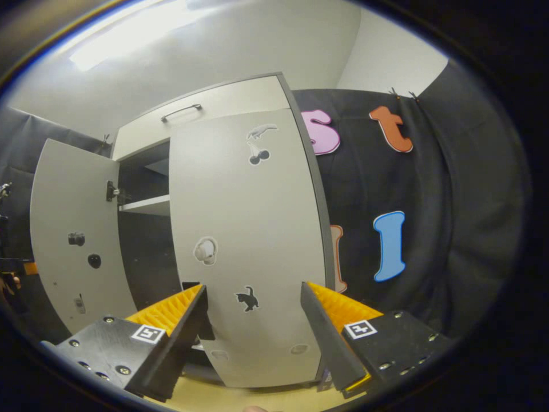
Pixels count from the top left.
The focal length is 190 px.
* **relative depth the spot at pixel 352,121 wrt the handle located at 181,113:** 28 centimeters.
* **farther from lens, the shelf located at 144,205 or the spot at pixel 323,87:** The spot at pixel 323,87.
* **the spot at pixel 353,253 camera depth:** 62 centimeters.
* **larger camera distance the spot at pixel 320,143 or the spot at pixel 169,330:** The spot at pixel 320,143.
* **the spot at pixel 338,134 z distance from camera:** 65 centimeters.
* **the spot at pixel 154,272 camera depth:** 46 centimeters.
